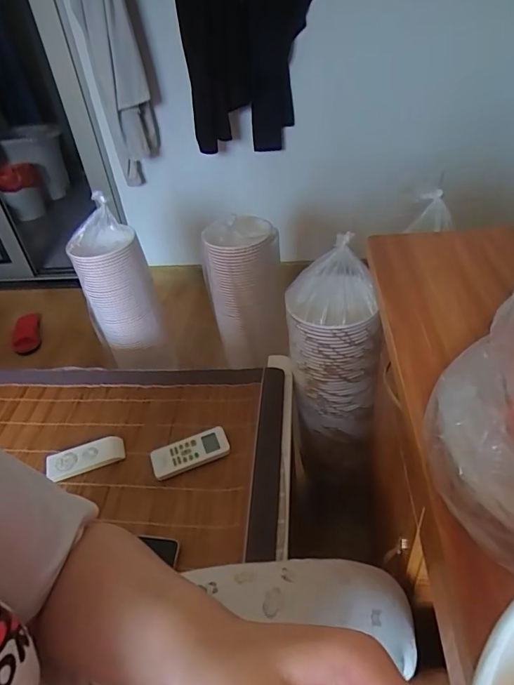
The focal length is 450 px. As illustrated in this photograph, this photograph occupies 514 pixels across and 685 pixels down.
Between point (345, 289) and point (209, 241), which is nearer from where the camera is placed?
point (345, 289)

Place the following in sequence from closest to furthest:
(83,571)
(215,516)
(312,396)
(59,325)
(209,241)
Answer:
(83,571) < (215,516) < (312,396) < (209,241) < (59,325)

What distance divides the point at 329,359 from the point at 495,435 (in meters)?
0.50

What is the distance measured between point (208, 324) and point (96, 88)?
1.00 metres

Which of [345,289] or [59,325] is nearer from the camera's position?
[345,289]

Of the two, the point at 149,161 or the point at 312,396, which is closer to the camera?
the point at 312,396

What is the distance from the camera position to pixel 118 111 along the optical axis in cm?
152.5

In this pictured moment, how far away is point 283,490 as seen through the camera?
0.70 m

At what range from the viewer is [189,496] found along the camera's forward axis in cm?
72.5

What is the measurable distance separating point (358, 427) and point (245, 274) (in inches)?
17.11

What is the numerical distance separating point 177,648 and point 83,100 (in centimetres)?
185.7

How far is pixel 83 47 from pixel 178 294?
3.105ft

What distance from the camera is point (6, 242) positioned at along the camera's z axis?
2082mm

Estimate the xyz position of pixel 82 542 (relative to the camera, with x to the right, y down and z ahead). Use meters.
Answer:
(-0.137, 0.158, 0.352)

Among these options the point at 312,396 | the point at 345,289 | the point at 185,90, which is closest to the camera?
the point at 345,289

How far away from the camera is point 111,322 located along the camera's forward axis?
1.17m

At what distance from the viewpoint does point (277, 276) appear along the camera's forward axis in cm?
105.3

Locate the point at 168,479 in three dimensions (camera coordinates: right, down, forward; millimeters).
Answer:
(-146, 228, 744)

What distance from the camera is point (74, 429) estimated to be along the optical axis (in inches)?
33.52

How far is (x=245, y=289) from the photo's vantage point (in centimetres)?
109.2

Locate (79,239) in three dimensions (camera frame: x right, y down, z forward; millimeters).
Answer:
(-428, -248, 1082)

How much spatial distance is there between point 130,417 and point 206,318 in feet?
3.94

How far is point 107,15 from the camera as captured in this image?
140.0 cm
